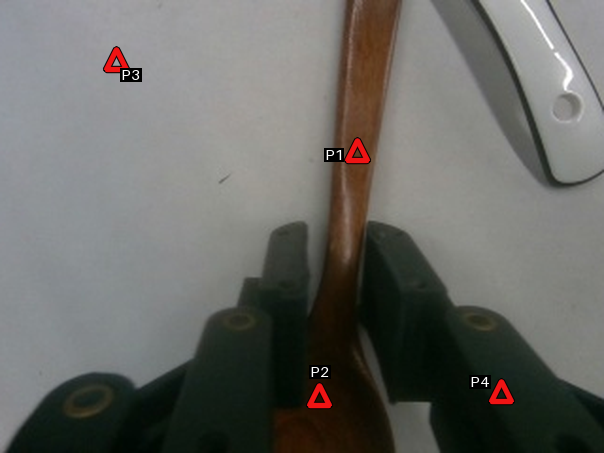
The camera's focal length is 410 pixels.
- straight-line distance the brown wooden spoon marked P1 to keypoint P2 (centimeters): 6.1
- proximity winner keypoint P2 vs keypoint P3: keypoint P2
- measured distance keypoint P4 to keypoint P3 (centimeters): 12.8
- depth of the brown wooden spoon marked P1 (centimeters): 10.8
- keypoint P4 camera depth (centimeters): 5.0
